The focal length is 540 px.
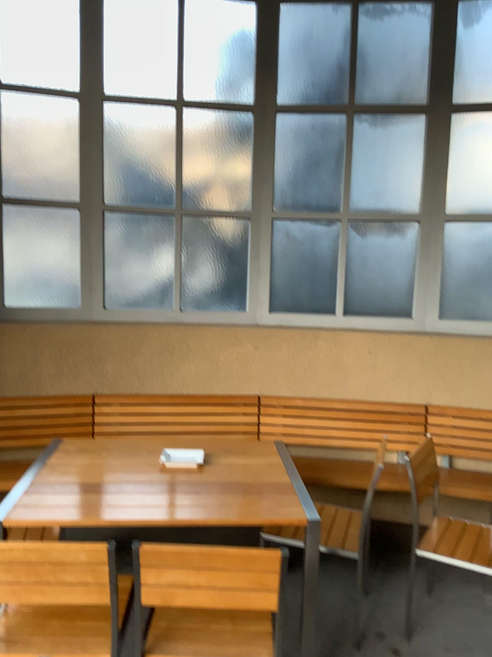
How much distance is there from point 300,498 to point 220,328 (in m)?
1.68

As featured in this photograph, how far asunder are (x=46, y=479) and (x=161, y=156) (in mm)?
2254

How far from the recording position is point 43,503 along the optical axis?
1975mm

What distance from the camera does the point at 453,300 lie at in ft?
12.0

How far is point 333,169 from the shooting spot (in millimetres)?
3680

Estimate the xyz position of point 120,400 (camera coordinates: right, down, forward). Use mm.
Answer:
(-813, 515, 3539)

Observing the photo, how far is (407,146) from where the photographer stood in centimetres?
361

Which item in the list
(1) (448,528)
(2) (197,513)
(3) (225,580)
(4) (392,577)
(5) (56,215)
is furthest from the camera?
(5) (56,215)

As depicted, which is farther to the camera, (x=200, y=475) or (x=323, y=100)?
(x=323, y=100)

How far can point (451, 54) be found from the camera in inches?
137

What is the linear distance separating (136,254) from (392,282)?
1.76 m

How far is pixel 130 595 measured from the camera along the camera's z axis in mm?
1890

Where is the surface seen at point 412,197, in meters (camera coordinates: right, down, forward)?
(1.13, -0.83, 3.65)

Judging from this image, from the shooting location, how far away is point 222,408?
360cm

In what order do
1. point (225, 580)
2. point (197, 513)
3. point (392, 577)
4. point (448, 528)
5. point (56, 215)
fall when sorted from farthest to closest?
point (56, 215), point (392, 577), point (448, 528), point (197, 513), point (225, 580)

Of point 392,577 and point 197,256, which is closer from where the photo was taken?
point 392,577

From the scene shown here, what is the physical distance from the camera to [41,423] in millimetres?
3408

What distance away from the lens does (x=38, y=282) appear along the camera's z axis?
3570 mm

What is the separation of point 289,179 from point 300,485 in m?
2.21

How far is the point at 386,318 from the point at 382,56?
1.72m

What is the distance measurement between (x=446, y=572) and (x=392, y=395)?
1.09 meters

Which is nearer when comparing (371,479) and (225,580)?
(225,580)

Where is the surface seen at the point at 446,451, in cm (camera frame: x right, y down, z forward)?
(128, 83, 346)
